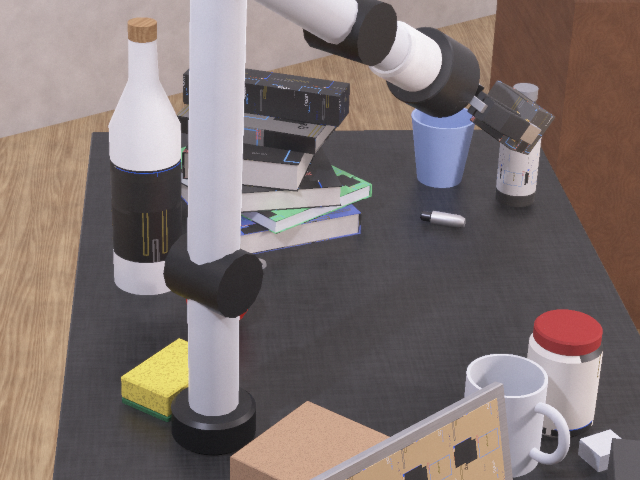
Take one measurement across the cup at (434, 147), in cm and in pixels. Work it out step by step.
True size: about 6.8 cm
Edge pixels: (414, 148), (468, 147)
Size in the image = sqrt((468 - 414)^2 + (148 - 147)^2) = 54 px
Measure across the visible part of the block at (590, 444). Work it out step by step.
True size: about 3.0 cm
Edge pixels: (580, 440), (609, 453)
Size in the image = sqrt((609 - 580)^2 + (453 - 440)^2) = 32 px
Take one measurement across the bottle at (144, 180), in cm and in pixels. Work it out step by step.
True size: about 30.6 cm
Edge pixels: (142, 17), (147, 294)
Size in the image = sqrt((147 - 142)^2 + (294 - 17)^2) = 277 px
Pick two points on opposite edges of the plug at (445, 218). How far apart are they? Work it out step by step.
True size: about 5.3 cm
Edge pixels: (421, 215), (464, 222)
Size in the image = sqrt((464 - 421)^2 + (222 - 215)^2) = 44 px
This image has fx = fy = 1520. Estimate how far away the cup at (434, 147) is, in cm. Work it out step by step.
Depth = focal length * true size / size in the image = 1520 * 6.8 / 54 = 191.4 cm
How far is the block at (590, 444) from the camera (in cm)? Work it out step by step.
Depth = focal length * true size / size in the image = 1520 * 3.0 / 32 = 142.5 cm
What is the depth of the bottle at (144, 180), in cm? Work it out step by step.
Depth = focal length * true size / size in the image = 1520 * 30.6 / 277 = 167.9 cm
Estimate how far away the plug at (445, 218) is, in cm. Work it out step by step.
Depth = focal length * true size / size in the image = 1520 * 5.3 / 44 = 183.1 cm
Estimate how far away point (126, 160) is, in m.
1.59
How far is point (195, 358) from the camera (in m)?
1.38
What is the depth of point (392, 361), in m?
1.56
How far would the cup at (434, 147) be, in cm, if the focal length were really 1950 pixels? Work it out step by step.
Depth = focal length * true size / size in the image = 1950 * 6.8 / 54 = 245.6 cm
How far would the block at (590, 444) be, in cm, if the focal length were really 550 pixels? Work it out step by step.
Depth = focal length * true size / size in the image = 550 * 3.0 / 32 = 51.6 cm
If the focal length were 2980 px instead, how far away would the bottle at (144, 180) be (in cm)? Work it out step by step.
Depth = focal length * true size / size in the image = 2980 * 30.6 / 277 = 329.2 cm
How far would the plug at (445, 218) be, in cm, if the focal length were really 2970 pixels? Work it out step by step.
Depth = focal length * true size / size in the image = 2970 * 5.3 / 44 = 357.8 cm
